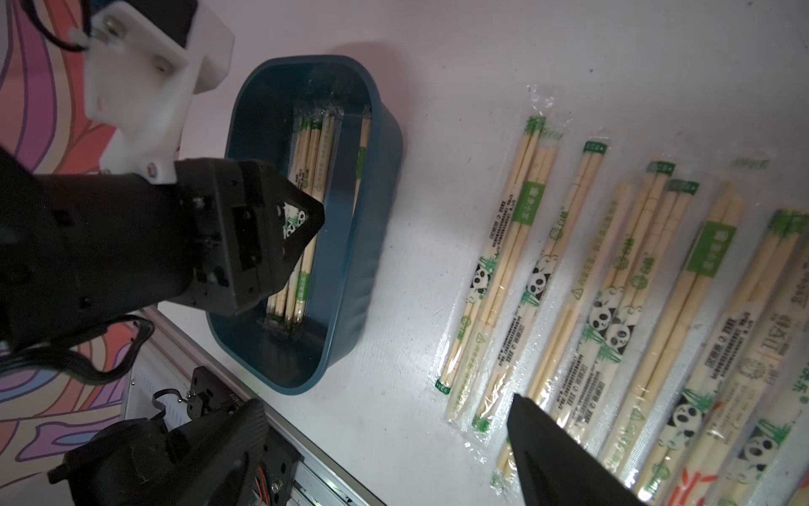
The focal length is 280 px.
what in-plane offset gets the end effector aligned with the silver screw at [113, 25] in the wrist cam view
A: right 11.6cm; up 11.4cm B: left 11.6cm; down 11.4cm C: left 11.6cm; up 11.4cm D: right 11.6cm; down 11.4cm
-> C
Along the direction of approach, how far does the silver screw at [113, 25] lie ahead of the tips?
A: 14.8cm B: 7.9cm
-> B
